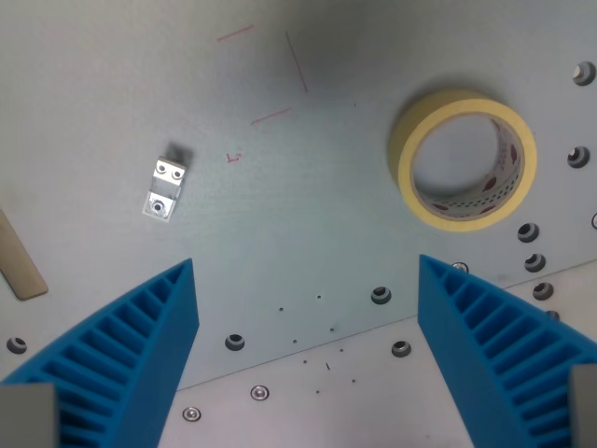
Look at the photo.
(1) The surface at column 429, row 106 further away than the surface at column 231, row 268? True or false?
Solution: False
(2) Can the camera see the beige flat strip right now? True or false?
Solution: True
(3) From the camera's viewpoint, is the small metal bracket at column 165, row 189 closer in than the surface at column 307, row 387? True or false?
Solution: True
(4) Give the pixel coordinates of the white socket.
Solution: This image doesn't seem to have a white socket in it.
